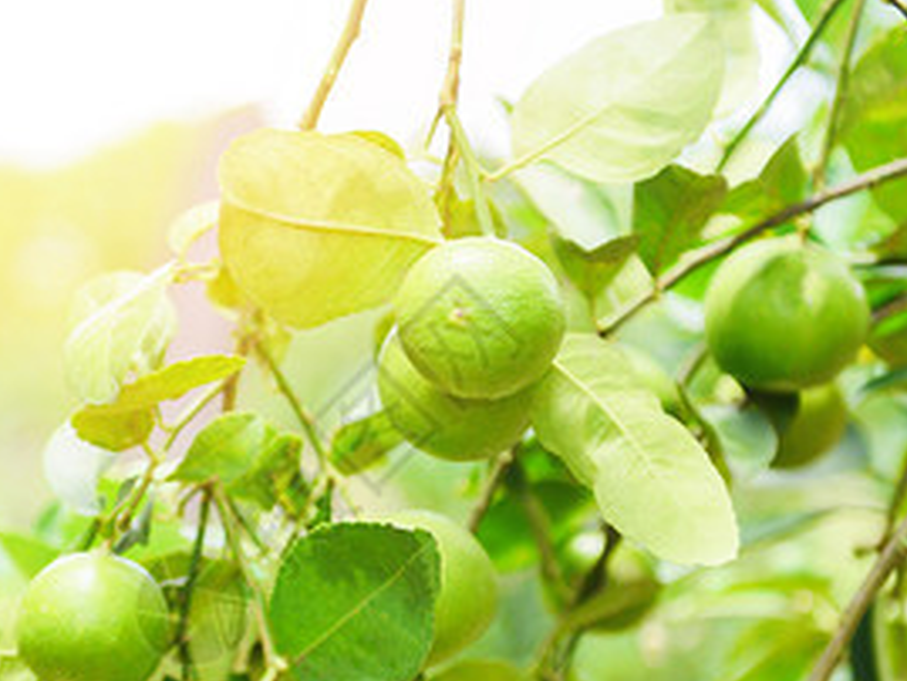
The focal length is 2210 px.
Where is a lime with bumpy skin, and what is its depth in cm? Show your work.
Location: (480, 318)
Opposite edges: (399, 291), (561, 338)
Size in the image = √((561 - 399)² + (338 - 291)²) = 169 px
Physical size ≈ 4.3 cm
Distance = focal length · physical size / size in the image = 2210 · 4.3 / 169 = 56.2 cm
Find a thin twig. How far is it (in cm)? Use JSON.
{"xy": [794, 65], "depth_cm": 64.5}
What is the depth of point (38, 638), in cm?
60.5
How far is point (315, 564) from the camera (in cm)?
61.3
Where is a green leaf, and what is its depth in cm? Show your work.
Location: (635, 456)
Opposite edges: (558, 355), (719, 561)
Size in the image = √((719 - 558)² + (561 - 355)²) = 261 px
Physical size ≈ 7.1 cm
Distance = focal length · physical size / size in the image = 2210 · 7.1 / 261 = 60.1 cm
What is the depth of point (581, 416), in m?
0.606
